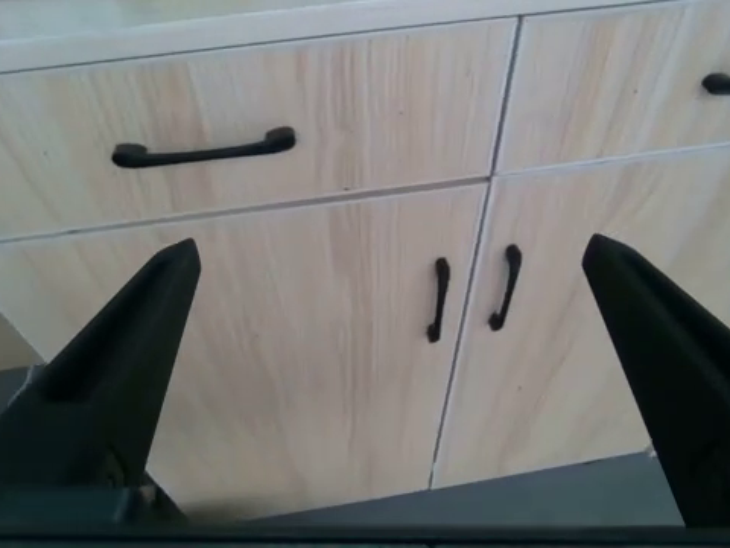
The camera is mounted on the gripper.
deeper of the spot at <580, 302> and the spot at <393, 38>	The spot at <580, 302>
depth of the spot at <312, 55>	33.8 cm
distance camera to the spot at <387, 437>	90.0 cm
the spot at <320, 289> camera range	53.9 cm
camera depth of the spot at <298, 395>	72.7 cm
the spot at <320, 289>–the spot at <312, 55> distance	26.1 cm
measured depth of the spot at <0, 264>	43.0 cm
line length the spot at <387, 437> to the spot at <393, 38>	72.5 cm
